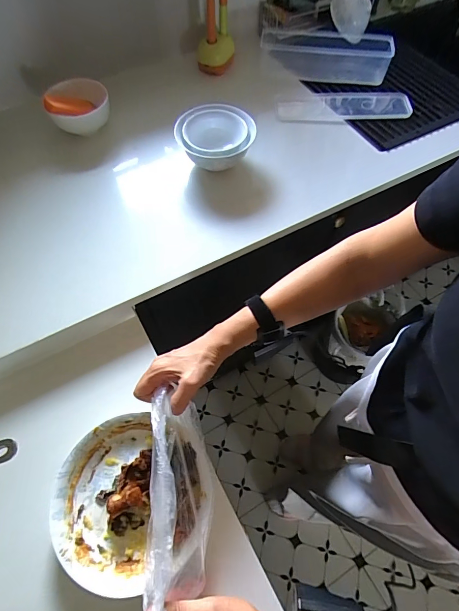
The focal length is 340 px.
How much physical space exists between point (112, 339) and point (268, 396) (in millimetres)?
961

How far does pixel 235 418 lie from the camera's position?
1363 mm

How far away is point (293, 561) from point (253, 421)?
0.474m

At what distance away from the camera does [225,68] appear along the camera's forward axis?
90.0 centimetres

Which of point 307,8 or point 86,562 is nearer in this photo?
point 86,562

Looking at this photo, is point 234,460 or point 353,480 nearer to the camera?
point 353,480

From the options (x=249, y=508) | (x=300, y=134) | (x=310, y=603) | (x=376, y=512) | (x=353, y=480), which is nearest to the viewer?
(x=310, y=603)

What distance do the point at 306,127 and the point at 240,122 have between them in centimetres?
19.9

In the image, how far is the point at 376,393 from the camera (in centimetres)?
45.2

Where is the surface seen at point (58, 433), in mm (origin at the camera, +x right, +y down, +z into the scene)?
(-259, 194, 512)

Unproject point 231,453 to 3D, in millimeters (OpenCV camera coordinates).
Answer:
(7, 570, 1302)

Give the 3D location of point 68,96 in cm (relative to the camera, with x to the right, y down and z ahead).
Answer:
(-33.7, -43.8, 70.9)

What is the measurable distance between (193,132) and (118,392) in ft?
1.648

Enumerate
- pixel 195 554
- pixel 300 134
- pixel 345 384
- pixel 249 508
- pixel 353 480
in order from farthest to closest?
pixel 345 384, pixel 249 508, pixel 300 134, pixel 353 480, pixel 195 554

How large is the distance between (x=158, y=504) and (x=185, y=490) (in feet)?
0.205

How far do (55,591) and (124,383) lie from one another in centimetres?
27.2

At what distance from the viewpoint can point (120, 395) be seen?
54.3cm

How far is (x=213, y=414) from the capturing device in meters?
1.359

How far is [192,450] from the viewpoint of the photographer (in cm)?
45.9

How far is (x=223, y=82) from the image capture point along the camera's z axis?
3.668 ft

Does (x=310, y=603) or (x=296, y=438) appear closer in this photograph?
(x=310, y=603)

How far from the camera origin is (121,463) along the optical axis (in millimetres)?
472

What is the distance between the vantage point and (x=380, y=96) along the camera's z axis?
0.830 metres
